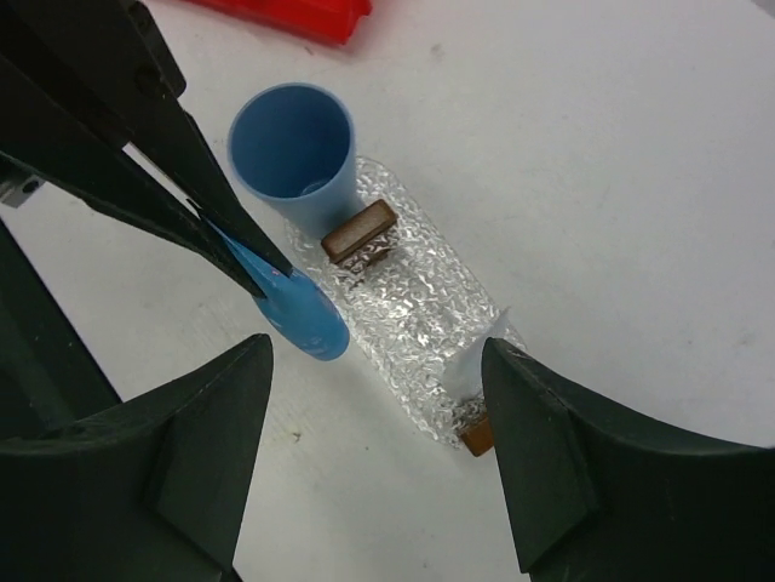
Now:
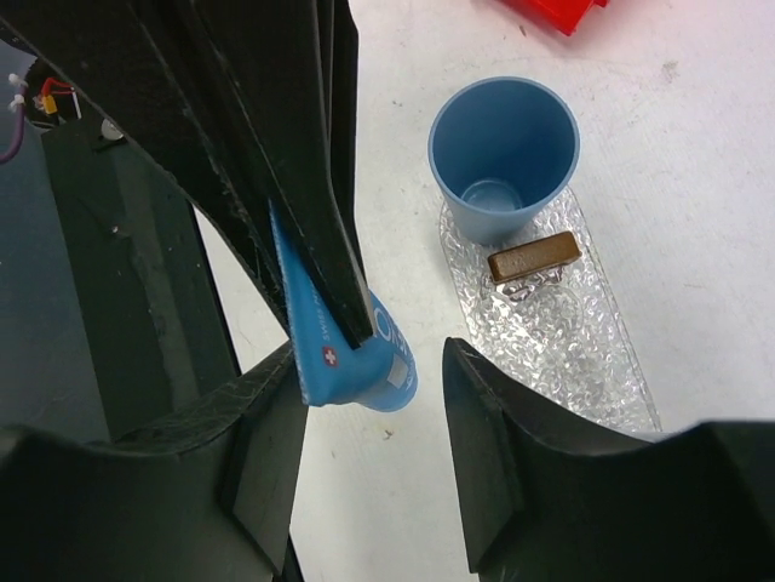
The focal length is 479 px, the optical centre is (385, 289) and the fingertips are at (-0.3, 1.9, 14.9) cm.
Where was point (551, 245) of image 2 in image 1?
[370, 215]
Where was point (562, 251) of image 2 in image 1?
[381, 217]
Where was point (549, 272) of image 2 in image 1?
[376, 238]
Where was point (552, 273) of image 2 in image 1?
[380, 238]
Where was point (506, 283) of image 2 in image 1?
[344, 259]
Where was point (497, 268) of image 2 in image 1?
[330, 249]
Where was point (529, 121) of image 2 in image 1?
[309, 117]
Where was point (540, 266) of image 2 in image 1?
[366, 235]
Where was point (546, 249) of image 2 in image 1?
[367, 219]
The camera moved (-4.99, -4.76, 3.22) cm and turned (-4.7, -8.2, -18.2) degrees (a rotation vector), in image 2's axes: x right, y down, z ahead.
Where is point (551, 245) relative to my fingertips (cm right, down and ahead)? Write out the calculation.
Same point in image 1: (370, 215)
Lens distortion: small
With the camera's turn undone = (370, 215) rotated by (4.7, 8.2, 18.2) degrees = (469, 184)
Parallax in x = 469 - 551 = -82 px
Pixels from centre = 469 - 385 = 84 px
Depth = (focal length * move right - pixels from centre * move ahead) / parallax = (479 * (-4.99) - 84 * 3.22) / (-82) = (-2390.21 - 270.48) / (-82) = -2660.69 / (-82) = 32.4 cm
Right of the camera = (x - centre x) * depth / focal length = (551 - 385) * 32.4 / 479 = 11.2 cm
Down from the camera = (y - centre y) * depth / focal length = (245 - 289) * 32.4 / 479 = -3.0 cm
From the fingertips = (right, down, depth) - fingertips = (11.2, -3.0, 32.4) - (-0.3, 1.9, 14.9) = (11.5, -4.9, 17.5) cm
Between the fingers? no
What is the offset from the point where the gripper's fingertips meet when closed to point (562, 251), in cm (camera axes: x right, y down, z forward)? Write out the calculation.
Same point in image 1: (381, 217)
Lens distortion: small
With the camera's turn undone = (381, 217) rotated by (4.7, 8.2, 18.2) degrees = (479, 189)
Parallax in x = 479 - 562 = -83 px
Pixels from centre = 479 - 385 = 94 px
Depth = (focal length * move right - pixels from centre * move ahead) / parallax = (479 * (-4.99) - 94 * 3.22) / (-83) = (-2390.21 - 302.68) / (-83) = -2692.89 / (-83) = 32.4 cm
Right of the camera = (x - centre x) * depth / focal length = (562 - 385) * 32.4 / 479 = 12.0 cm
Down from the camera = (y - centre y) * depth / focal length = (251 - 289) * 32.4 / 479 = -2.6 cm
From the fingertips = (right, down, depth) - fingertips = (12.0, -2.6, 32.4) - (-0.3, 1.9, 14.9) = (12.3, -4.5, 17.5) cm
Between the fingers? no
